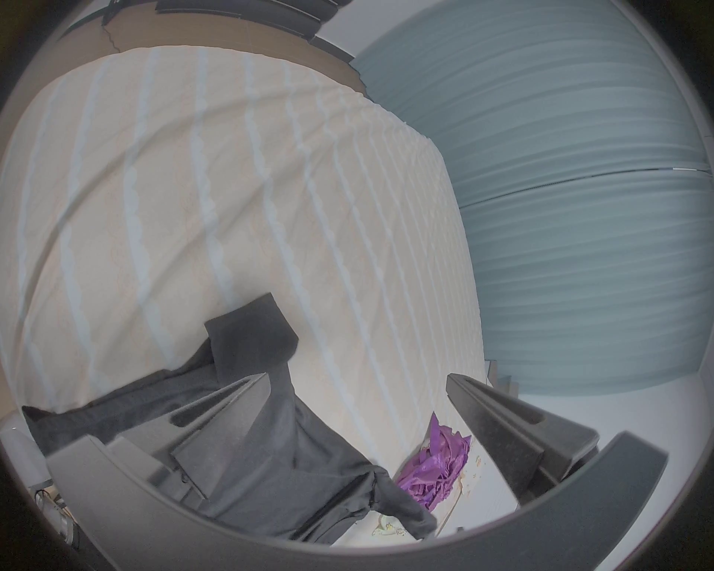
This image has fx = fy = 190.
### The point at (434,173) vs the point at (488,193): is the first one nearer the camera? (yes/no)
yes

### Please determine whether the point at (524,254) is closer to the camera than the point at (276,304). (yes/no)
no

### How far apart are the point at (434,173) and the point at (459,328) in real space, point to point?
approx. 631 millimetres

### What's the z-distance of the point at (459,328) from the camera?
approx. 684 millimetres

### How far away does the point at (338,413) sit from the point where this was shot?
approx. 245 millimetres

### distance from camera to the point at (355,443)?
approx. 259 millimetres

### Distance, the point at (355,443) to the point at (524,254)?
approx. 1418 millimetres

